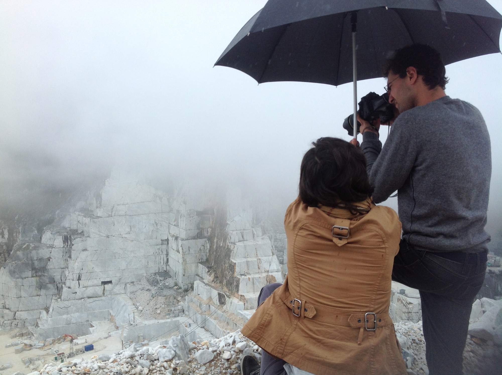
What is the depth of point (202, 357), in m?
1.46
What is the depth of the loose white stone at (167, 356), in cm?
145.0
